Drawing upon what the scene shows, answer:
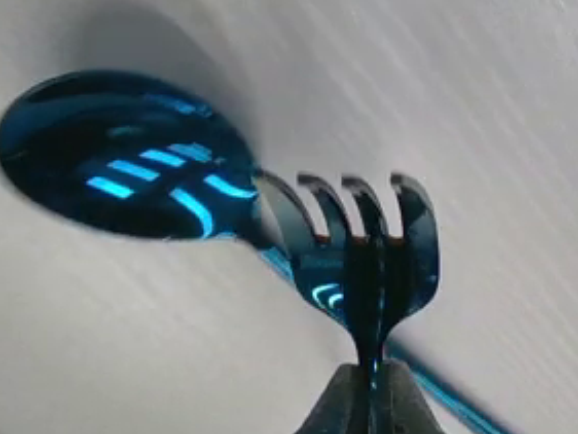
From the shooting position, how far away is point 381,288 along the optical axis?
0.167 meters

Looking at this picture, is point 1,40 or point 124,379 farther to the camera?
point 124,379

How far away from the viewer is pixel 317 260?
16.9 cm

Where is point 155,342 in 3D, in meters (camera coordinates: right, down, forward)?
(-0.032, 0.031, 0.202)

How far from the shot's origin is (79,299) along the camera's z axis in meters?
0.196

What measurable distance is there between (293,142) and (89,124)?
43 millimetres

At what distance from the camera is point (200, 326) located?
19.9 cm

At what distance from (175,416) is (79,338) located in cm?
3.4

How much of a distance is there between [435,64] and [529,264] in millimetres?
55

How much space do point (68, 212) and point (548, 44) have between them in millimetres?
99

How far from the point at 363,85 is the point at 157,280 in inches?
2.66

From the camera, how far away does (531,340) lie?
0.198 meters

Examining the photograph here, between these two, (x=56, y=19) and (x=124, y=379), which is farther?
(x=124, y=379)

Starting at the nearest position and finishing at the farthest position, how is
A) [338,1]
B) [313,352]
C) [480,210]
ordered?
[338,1] → [480,210] → [313,352]

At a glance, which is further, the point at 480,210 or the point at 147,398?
the point at 147,398

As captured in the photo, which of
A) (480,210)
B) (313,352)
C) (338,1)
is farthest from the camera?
(313,352)

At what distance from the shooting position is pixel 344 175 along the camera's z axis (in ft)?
0.578

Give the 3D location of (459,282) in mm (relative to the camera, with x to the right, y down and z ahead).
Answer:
(41, 16, 189)

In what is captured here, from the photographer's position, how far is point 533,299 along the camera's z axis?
19.1cm

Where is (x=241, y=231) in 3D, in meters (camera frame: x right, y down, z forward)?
(-0.009, 0.003, 0.172)

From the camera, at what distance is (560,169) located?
0.567 feet

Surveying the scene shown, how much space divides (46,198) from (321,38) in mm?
60

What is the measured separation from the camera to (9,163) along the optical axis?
0.494 ft
